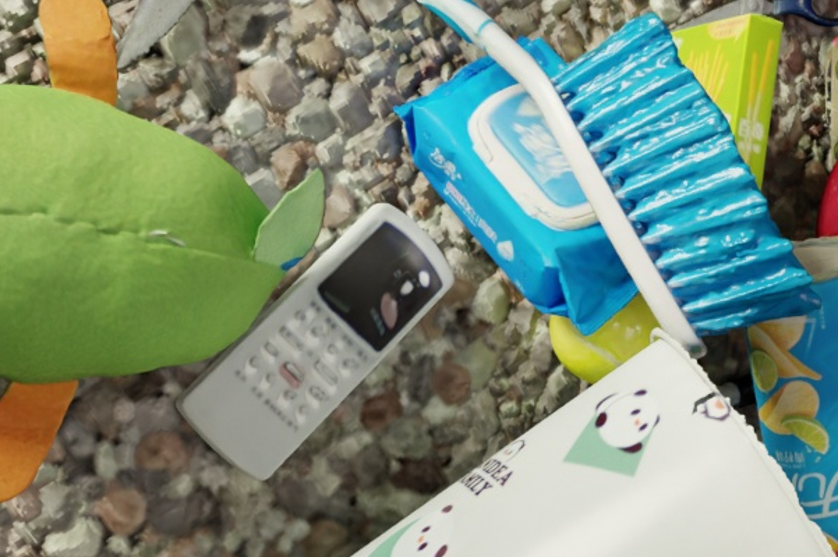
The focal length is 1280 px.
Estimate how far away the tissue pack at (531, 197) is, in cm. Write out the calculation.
Opposite edges: (446, 81), (595, 333)
Actual size ~ 15.1 cm
Size in the image = sqrt((595 - 446)**2 + (333 - 81)**2) = 293 px
Distance = focal length * actual size / size in the image = 1280 * 15.1 / 293 = 66.0 cm
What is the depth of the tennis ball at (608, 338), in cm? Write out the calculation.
Opposite edges: (552, 349), (659, 325)
Actual size ~ 5.9 cm
Size in the image = sqrt((659 - 552)**2 + (349 - 325)**2) = 110 px
Distance = focal length * actual size / size in the image = 1280 * 5.9 / 110 = 68.7 cm
